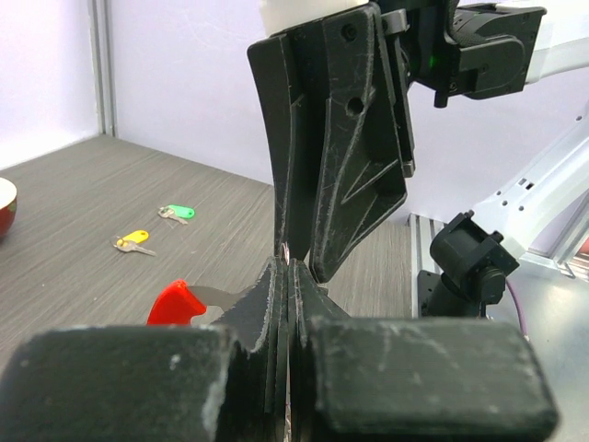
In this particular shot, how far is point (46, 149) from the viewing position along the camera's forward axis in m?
0.69

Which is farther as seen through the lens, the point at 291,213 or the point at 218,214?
the point at 218,214

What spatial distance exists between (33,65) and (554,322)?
0.96 metres

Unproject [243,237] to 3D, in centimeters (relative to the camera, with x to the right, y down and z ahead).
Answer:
(-8.2, 2.2, 57.2)

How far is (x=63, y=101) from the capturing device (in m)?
0.71

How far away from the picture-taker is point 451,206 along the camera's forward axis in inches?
28.76

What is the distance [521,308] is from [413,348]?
2.069 feet

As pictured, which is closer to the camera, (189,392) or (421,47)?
(189,392)

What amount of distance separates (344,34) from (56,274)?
436 millimetres

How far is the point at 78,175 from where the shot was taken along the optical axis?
631mm

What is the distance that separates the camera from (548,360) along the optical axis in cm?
46.7

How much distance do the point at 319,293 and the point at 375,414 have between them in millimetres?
75

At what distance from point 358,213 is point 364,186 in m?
0.01

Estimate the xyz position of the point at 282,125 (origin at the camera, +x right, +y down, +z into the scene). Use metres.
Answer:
(-0.007, -0.049, 0.182)

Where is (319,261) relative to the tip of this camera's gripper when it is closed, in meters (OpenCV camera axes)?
(0.014, -0.001, 0.010)

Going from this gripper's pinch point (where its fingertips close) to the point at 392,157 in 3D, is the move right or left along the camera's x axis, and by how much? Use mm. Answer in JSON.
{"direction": "right", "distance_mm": 54}

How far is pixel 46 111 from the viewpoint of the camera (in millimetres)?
683

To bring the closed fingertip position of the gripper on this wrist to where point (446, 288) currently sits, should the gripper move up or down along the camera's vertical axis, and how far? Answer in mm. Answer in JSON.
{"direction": "down", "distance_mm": 65}

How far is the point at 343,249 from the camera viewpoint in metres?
0.17

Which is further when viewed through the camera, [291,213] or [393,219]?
[393,219]

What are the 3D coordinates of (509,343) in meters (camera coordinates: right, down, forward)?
(0.020, 0.011, 0.034)

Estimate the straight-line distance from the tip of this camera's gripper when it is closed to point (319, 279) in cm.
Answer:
2.0

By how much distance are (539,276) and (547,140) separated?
0.24 meters

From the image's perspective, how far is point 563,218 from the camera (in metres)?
0.68

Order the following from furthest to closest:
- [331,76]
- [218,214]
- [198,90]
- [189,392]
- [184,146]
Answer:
[184,146] > [198,90] > [218,214] > [331,76] > [189,392]

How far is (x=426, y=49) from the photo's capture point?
0.597ft

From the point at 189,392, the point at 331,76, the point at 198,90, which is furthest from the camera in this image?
the point at 198,90
